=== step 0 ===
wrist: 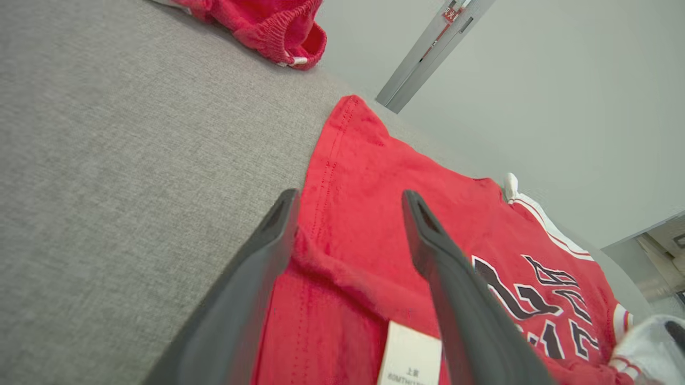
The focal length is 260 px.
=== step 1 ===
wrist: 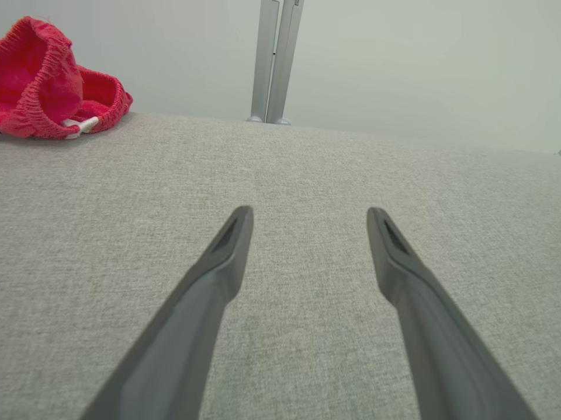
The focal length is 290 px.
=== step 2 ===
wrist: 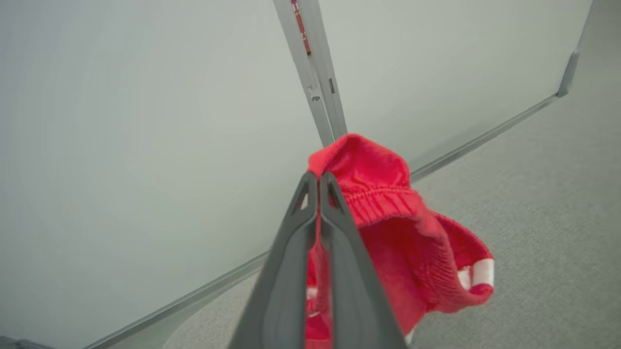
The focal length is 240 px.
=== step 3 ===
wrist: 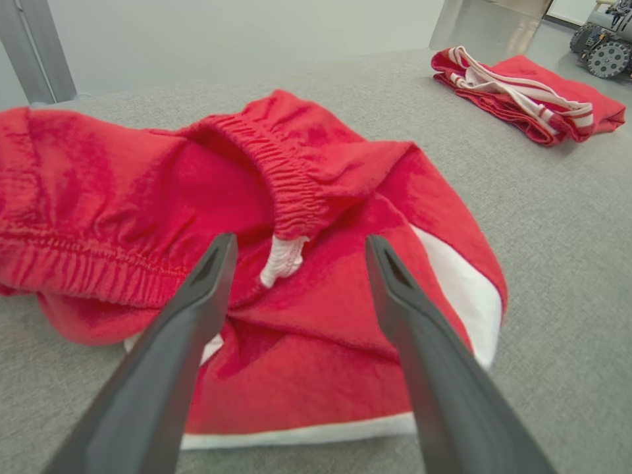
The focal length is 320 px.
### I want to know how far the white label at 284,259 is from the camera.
113 millimeters

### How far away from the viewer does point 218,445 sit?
105 millimeters

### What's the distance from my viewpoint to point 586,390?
164 millimeters

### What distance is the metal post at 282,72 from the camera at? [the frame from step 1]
583 millimeters

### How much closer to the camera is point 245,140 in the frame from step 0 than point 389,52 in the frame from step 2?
357 millimeters

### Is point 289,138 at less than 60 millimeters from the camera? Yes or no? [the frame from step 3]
no

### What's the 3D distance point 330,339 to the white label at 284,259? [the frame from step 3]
31 millimeters

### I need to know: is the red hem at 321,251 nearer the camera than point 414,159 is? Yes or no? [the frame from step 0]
yes

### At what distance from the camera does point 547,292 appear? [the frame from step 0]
222 millimeters

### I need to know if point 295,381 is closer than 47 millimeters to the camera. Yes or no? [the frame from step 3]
no

